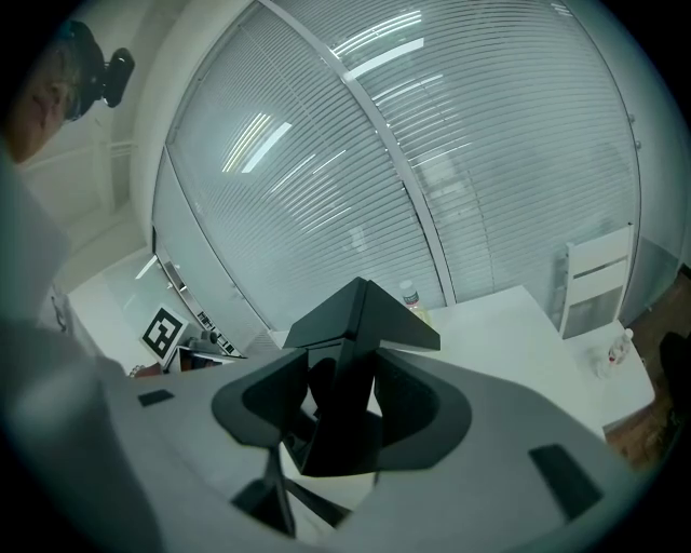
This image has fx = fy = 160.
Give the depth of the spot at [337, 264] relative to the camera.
approx. 64.8 cm
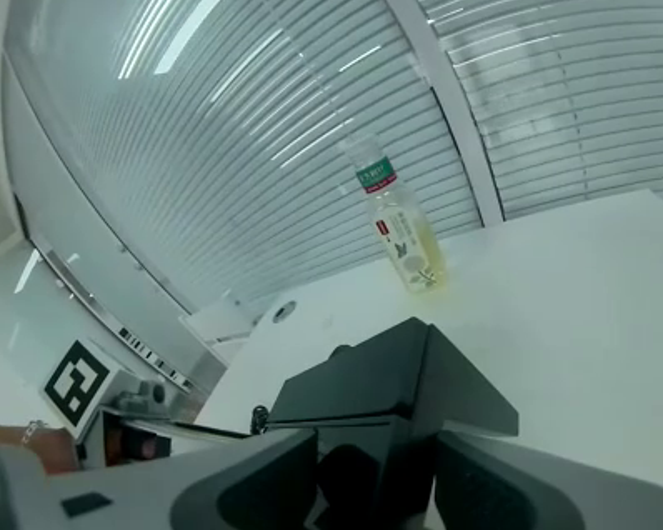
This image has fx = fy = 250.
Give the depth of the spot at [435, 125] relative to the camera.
approx. 36.0 cm
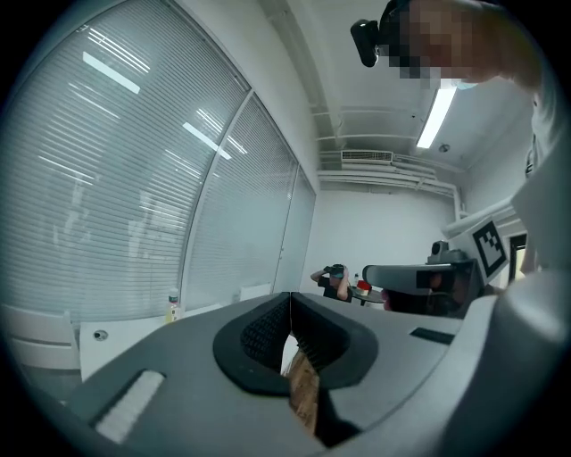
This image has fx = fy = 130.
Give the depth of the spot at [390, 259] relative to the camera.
approx. 222.8 cm
